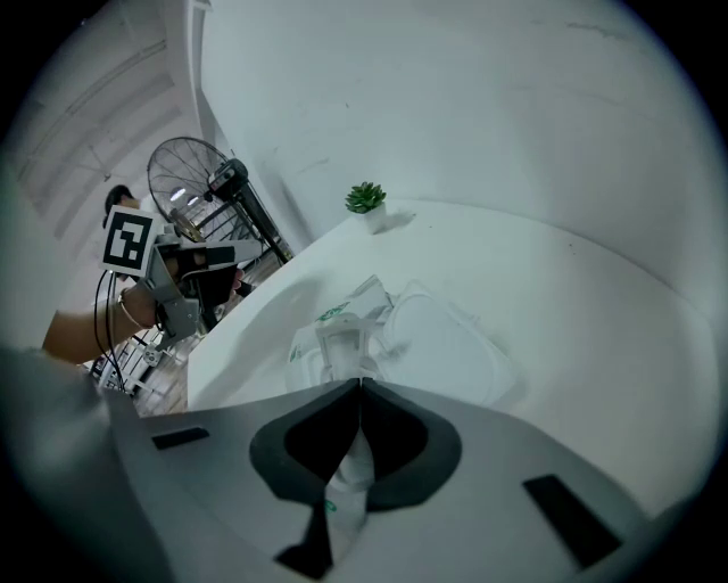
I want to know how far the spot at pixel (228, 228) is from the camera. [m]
~2.171m

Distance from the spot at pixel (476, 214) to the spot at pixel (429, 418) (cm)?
~31.7cm

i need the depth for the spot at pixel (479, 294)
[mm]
~164mm

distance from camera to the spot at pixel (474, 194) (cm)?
~25.4cm

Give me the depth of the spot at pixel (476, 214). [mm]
~253mm

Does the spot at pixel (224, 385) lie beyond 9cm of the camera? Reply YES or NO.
YES

